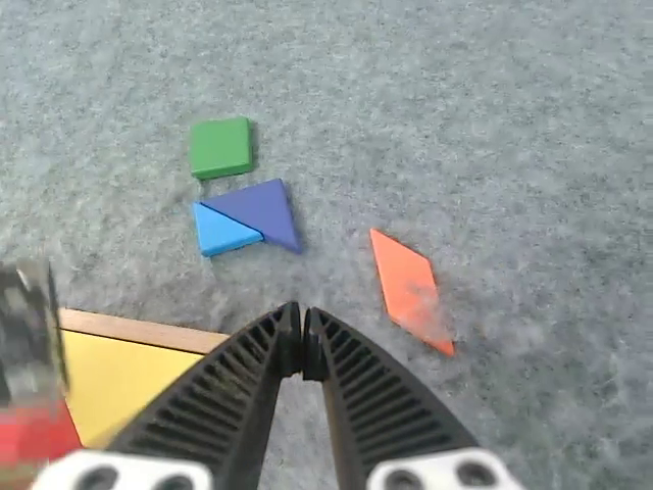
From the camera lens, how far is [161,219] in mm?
270

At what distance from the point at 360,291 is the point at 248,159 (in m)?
0.104

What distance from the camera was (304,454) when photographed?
0.685ft

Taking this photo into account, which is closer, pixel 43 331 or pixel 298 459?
pixel 43 331

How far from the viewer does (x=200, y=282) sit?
25.0 cm

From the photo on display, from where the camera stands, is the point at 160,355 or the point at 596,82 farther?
the point at 596,82

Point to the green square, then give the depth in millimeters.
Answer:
[219, 147], 278 millimeters

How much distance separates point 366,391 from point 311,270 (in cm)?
15.4

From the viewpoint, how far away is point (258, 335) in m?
0.115

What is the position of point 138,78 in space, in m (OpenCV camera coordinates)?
(-0.138, -0.116, 0.321)

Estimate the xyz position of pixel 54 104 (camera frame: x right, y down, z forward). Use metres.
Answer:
(-0.195, -0.097, 0.319)

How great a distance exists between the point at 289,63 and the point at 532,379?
0.796 feet

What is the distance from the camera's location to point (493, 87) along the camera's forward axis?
0.286 meters

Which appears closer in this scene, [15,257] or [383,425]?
[383,425]

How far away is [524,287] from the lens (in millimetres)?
230

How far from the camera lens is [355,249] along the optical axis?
249mm

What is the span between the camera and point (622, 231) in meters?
0.238

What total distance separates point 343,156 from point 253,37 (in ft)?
0.407
